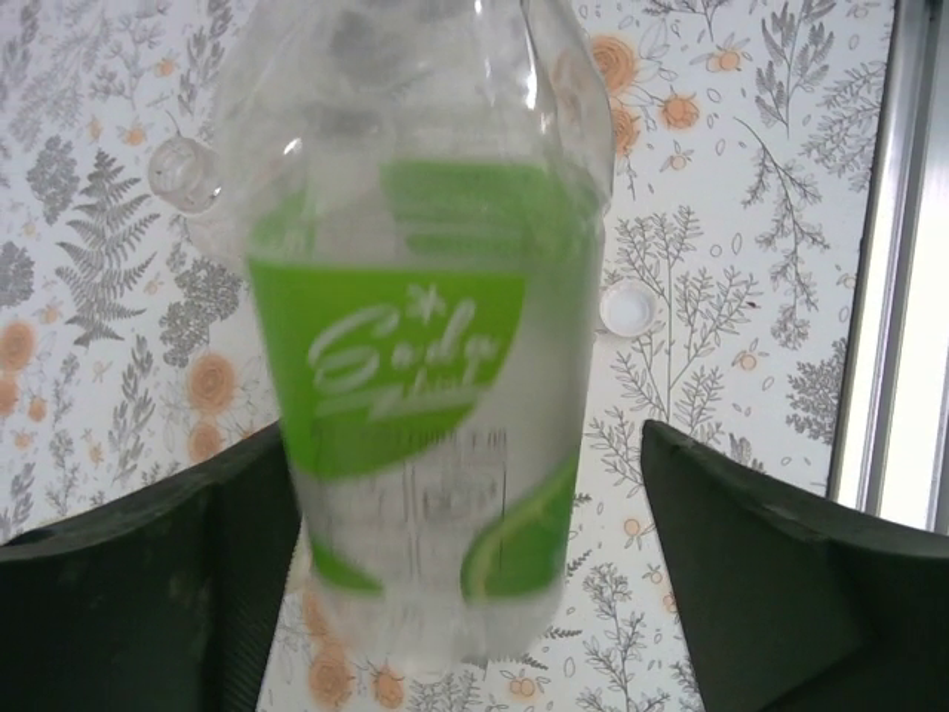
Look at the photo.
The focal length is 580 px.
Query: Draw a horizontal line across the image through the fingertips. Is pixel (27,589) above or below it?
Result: Below.
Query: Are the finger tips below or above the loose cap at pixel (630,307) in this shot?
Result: Below.
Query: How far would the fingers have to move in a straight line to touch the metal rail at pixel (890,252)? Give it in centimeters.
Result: 26.6 centimeters.
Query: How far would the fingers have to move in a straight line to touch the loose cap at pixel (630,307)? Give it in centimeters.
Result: 20.1 centimeters.
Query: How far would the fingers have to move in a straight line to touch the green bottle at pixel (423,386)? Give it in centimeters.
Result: 5.1 centimeters.
